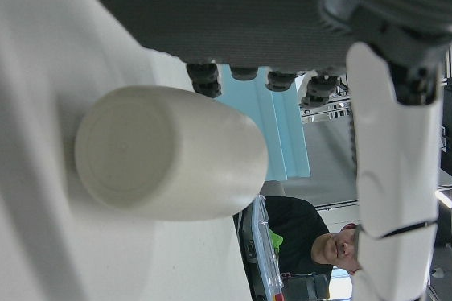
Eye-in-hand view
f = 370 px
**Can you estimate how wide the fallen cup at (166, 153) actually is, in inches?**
2 in

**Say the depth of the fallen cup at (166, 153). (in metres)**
0.14 m

